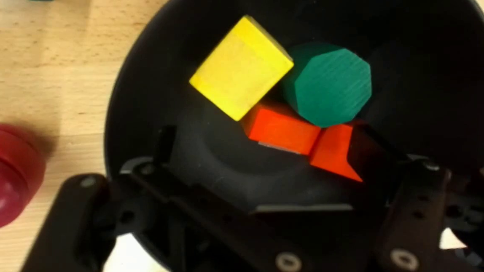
Input: depth of the yellow block seen at [241, 68]
(Unit: inches) Digits only.
Output: 5.7
Input: Depth reading at the green block seen at [334, 87]? (Unit: inches) Digits only.
Output: 5.9
Input: dist the yellow block seen at [241, 68] to the green block seen at [334, 87]? (Unit: inches) Digits only.
Output: 1.8
Input: Give your best guess for how wide the yellow block seen at [241, 68] is. (Unit: inches) Digits only.
Output: 1.6
